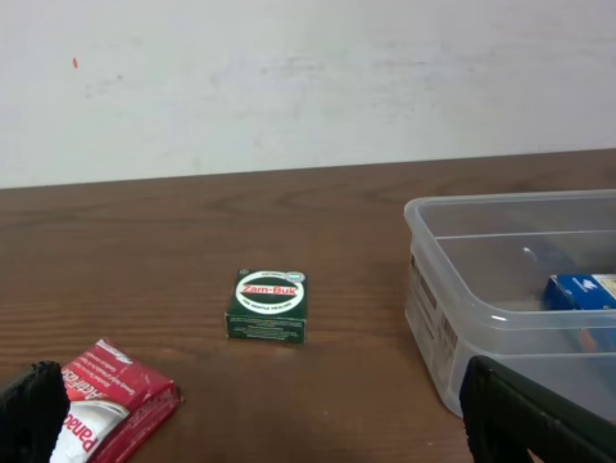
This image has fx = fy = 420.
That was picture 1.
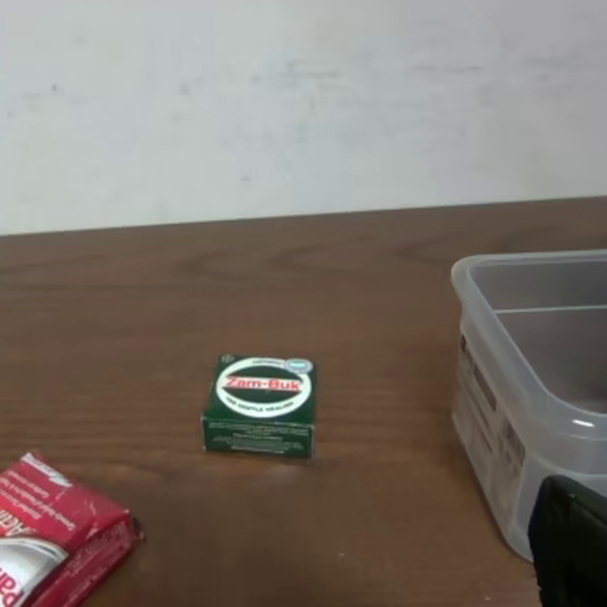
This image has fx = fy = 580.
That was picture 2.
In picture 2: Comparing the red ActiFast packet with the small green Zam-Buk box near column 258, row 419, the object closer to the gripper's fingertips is the red ActiFast packet.
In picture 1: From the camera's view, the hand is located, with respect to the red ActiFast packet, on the right.
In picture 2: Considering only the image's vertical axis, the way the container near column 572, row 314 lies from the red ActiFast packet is up.
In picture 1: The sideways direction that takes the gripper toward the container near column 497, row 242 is right.
